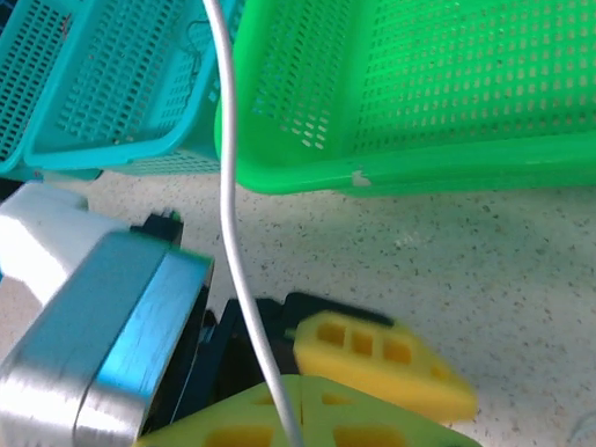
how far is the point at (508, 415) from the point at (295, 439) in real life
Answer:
around 20.6 centimetres
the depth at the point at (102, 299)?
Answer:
around 8.0 centimetres
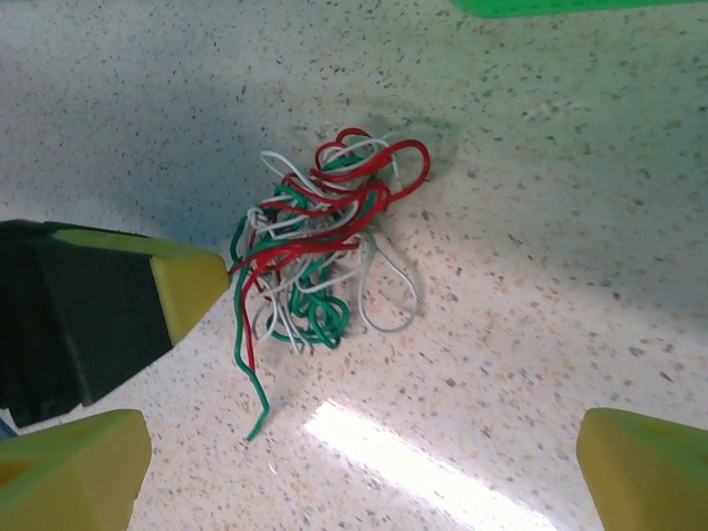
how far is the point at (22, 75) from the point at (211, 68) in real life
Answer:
around 22.7 centimetres
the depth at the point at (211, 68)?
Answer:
around 26.2 centimetres
